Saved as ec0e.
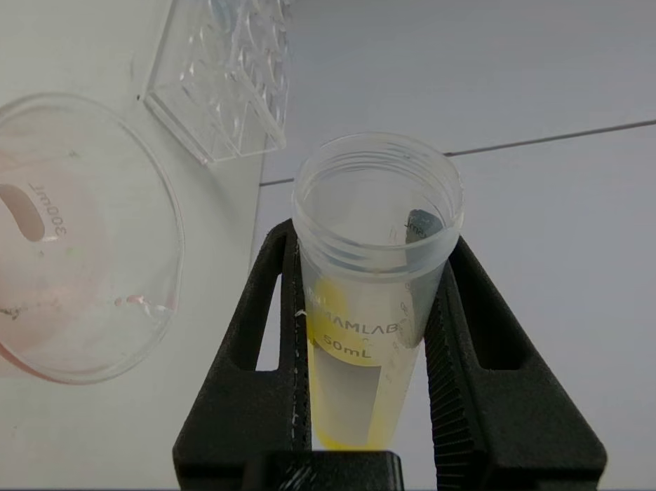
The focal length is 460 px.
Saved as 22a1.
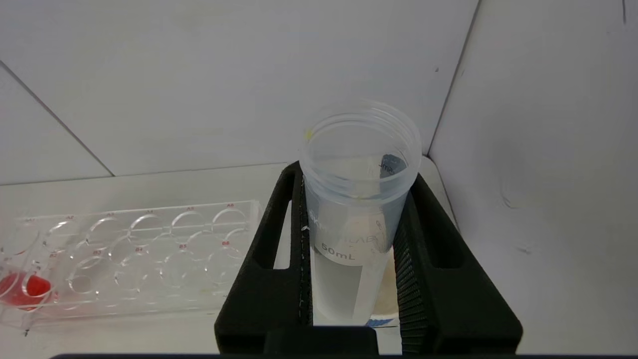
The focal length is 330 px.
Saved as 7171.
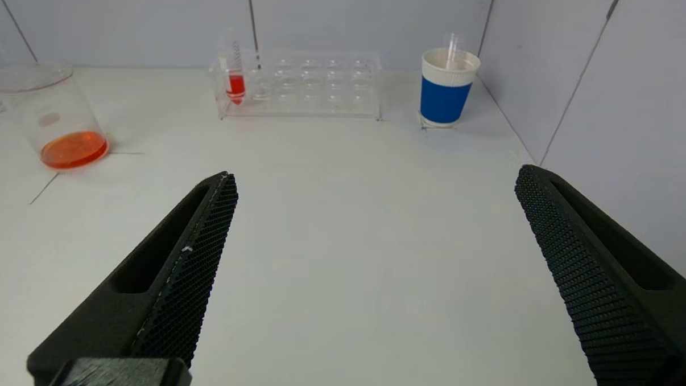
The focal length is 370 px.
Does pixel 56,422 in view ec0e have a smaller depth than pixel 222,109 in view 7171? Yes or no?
Yes.
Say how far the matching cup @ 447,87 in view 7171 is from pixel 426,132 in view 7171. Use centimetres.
7.0 cm.
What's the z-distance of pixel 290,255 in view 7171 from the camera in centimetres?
35.9 cm.
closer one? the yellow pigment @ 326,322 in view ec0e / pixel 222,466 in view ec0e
Pixel 222,466 in view ec0e.
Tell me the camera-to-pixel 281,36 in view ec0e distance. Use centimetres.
55.5 cm.
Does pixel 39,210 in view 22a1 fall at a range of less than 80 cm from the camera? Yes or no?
Yes.
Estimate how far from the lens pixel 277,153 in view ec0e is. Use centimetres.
49.4 cm.
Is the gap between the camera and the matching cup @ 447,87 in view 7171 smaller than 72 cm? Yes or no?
Yes.
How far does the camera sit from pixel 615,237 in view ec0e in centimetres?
35.0 cm.
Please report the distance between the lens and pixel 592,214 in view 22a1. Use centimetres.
16.9 cm.
